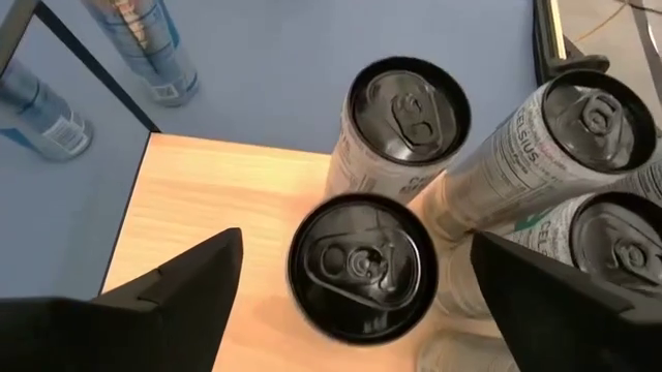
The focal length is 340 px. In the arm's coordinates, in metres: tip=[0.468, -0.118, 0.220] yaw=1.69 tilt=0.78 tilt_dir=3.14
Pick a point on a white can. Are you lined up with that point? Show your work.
White can: pixel (456, 351)
Where the gripper would land, going straight down: (317, 301)
Error right in the picture ≈ 0.081 m
Error up in the picture ≈ -0.037 m
Picture right, in the arm's axes = (cos(yaw), sin(yaw)) = (cos(1.69), sin(1.69)) = (-0.119, 0.993)
Picture up, in the arm's axes = (-sin(yaw), cos(yaw)) = (-0.993, -0.119)
Move = error right × picture right + error up × picture up = 0.081 × (-0.119, 0.993) + (-0.037) × (-0.993, -0.119) = (0.027, 0.085) m
New position = tip + move = (0.468, -0.118) + (0.027, 0.085) = (0.495, -0.033) m
Distance to move = √(0.027² + 0.085²) = 0.089 m
Lined up (within 0.02 m)? 0.089 ≥ 0.02, so no
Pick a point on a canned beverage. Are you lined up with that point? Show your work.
Canned beverage: pixel (134, 21)
Where the gripper would land, going straight down: (317, 301)
Error right in the picture ≈ -0.152 m
Error up in the picture ≈ 0.189 m
Picture right, in the arm's axes = (cos(yaw), sin(yaw)) = (cos(1.69), sin(1.69)) = (-0.119, 0.993)
Picture up, in the arm's axes = (-sin(yaw), cos(yaw)) = (-0.993, -0.119)
Move = error right × picture right + error up × picture up = -0.152 × (-0.119, 0.993) + 0.189 × (-0.993, -0.119) = (-0.170, -0.173) m
New position = tip + move = (0.468, -0.118) + (-0.170, -0.173) = (0.298, -0.291) m
Distance to move = √((-0.170)² + (-0.173)²) = 0.243 m
Lined up (within 0.02 m)? 0.243 ≥ 0.02, so no
